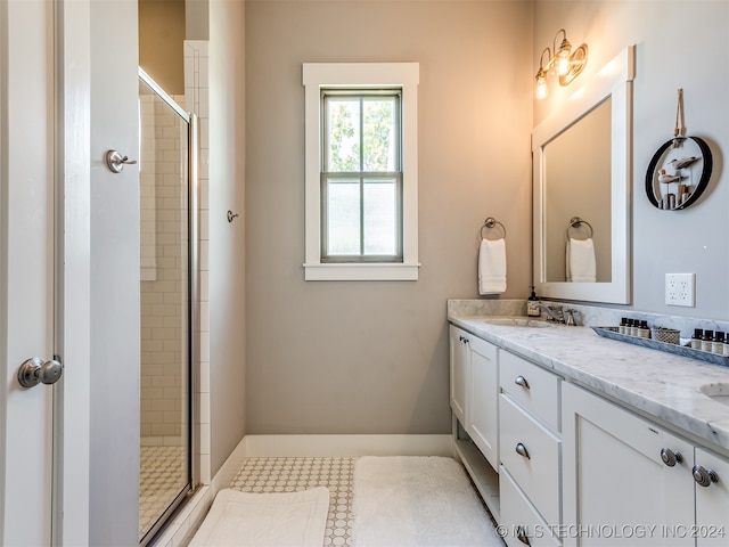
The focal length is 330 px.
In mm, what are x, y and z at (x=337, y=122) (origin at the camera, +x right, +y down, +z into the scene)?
(-180, -1017, 2199)

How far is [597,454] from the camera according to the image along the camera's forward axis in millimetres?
778

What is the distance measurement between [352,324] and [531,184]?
1478 mm

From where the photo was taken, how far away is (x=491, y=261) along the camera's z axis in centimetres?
206

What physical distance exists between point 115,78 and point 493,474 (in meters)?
2.25

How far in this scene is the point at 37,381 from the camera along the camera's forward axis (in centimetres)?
65

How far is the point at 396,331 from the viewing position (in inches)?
83.3

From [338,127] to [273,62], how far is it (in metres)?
0.57

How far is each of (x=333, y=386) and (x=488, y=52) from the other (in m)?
2.38

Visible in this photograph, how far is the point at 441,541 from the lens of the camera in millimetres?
1369

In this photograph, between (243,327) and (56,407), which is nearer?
(56,407)

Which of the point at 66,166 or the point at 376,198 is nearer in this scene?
the point at 66,166

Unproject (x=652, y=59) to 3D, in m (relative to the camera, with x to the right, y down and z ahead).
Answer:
(1.10, -0.82, 1.25)

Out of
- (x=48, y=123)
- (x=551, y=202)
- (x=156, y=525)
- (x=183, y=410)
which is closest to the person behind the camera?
(x=48, y=123)

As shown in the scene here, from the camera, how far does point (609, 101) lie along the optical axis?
1.47 m

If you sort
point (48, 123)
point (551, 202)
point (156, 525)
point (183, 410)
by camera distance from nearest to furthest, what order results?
point (48, 123) < point (156, 525) < point (183, 410) < point (551, 202)

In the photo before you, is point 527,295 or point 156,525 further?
point 527,295

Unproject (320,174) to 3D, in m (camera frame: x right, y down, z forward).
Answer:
(-0.29, -0.64, 2.13)

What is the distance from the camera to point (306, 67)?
2.08 meters

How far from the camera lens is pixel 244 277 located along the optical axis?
210 cm

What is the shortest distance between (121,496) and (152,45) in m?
2.43

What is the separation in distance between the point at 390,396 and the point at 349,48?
2264 millimetres

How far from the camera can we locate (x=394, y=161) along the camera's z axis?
2.19 metres
